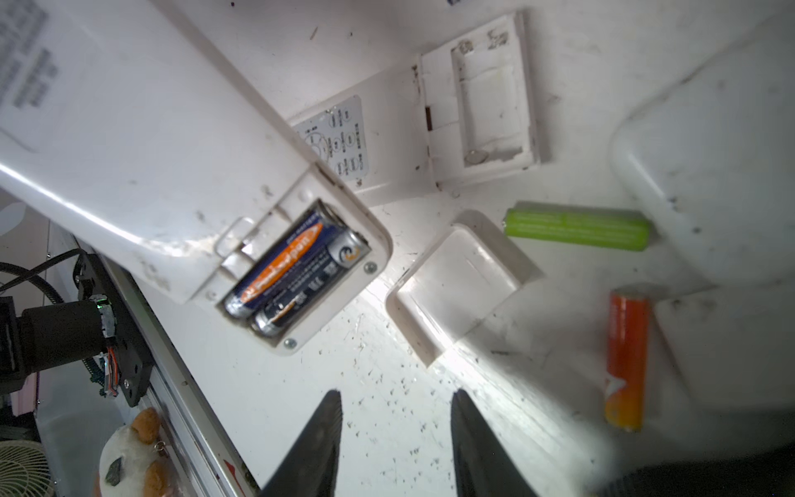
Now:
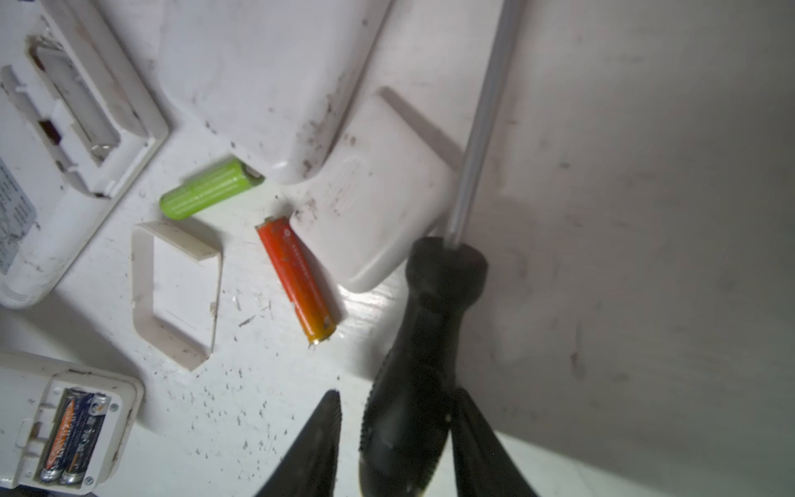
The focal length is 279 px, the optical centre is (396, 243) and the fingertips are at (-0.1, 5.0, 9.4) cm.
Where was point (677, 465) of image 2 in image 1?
out of view
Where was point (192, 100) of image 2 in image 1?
[669, 173]
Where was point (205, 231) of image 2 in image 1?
[520, 258]
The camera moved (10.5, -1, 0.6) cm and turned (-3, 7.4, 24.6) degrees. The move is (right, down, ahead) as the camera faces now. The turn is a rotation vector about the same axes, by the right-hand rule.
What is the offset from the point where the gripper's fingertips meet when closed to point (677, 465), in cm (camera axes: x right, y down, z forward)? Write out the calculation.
Same point in image 1: out of view, so can't triangulate
Depth by eye ≈ 7.9 cm
Right of the camera ≈ 8.0 cm
Down from the camera ≈ 5.9 cm
From the fingertips = (right, down, depth) - fingertips = (8.0, 5.9, 7.9) - (-0.1, 5.0, 9.4) = (8.1, 0.9, -1.5) cm
Between the fingers? no
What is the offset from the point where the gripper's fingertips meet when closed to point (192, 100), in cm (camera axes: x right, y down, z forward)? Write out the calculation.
Same point in image 1: (669, 173)
Lens distortion: small
Without the rotation = (669, 173) rotated by (3, -7.4, -24.6) degrees = (562, 73)
Disparity in x = 562 - 192 = 370 px
Pixels from centre = 562 - 396 = 166 px
Depth = (focal length × move right - pixels from centre × move ahead) / disparity = (279 × 10.5 - 166 × 0.6) / 370 = (2929.5 - 99.6) / 370 = 2829.9 / 370 = 7.6 cm
Right of the camera ≈ -5.6 cm
Down from the camera ≈ -3.7 cm
From the fingertips = (right, down, depth) - fingertips = (-5.6, -3.7, 7.6) - (-0.1, 5.0, 9.4) = (-5.5, -8.7, -1.8) cm
Between the fingers? no
